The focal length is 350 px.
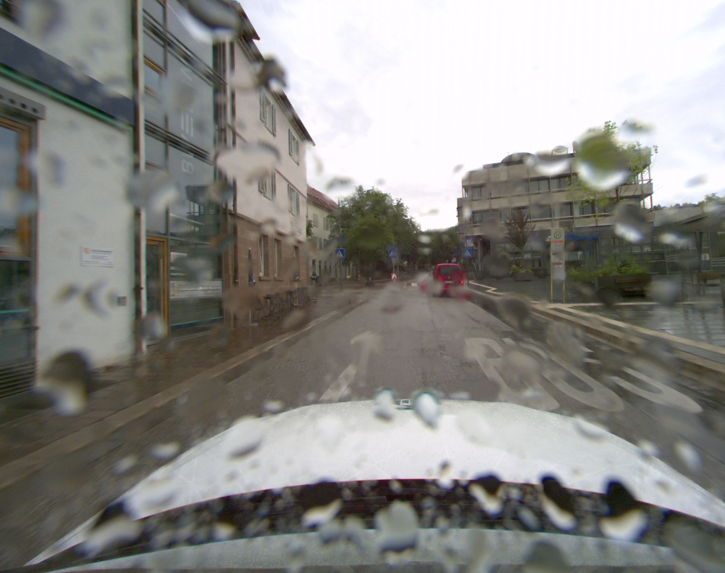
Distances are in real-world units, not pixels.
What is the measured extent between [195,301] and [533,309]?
10637mm

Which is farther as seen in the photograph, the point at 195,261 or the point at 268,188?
the point at 268,188

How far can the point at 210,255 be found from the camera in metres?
10.4

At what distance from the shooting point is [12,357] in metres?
5.09

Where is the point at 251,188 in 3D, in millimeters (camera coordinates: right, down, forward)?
(-3589, -3248, 11938)

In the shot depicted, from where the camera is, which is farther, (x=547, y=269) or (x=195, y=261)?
(x=547, y=269)

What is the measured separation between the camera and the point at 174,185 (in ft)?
28.4

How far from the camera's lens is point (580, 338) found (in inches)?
278

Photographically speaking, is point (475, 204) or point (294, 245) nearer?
point (294, 245)

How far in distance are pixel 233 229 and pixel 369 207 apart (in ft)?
128

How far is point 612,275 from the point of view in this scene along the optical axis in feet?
43.5

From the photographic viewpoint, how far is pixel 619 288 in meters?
12.7

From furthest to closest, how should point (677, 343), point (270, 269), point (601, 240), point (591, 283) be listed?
point (601, 240) > point (591, 283) > point (270, 269) > point (677, 343)

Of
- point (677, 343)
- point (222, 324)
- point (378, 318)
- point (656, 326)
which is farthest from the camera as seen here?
point (378, 318)

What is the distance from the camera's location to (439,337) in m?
7.74

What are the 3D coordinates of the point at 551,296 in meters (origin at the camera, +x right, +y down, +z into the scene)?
(8.10, 0.44, 14.02)

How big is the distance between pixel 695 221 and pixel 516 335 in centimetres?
928

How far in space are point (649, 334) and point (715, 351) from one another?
4.99 feet

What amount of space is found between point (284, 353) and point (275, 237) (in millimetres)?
8058

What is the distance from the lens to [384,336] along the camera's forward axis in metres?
8.16

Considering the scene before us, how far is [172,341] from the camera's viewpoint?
8415mm

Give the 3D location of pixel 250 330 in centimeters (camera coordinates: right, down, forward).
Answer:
(-309, 120, 1043)

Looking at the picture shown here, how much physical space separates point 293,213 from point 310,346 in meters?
11.0
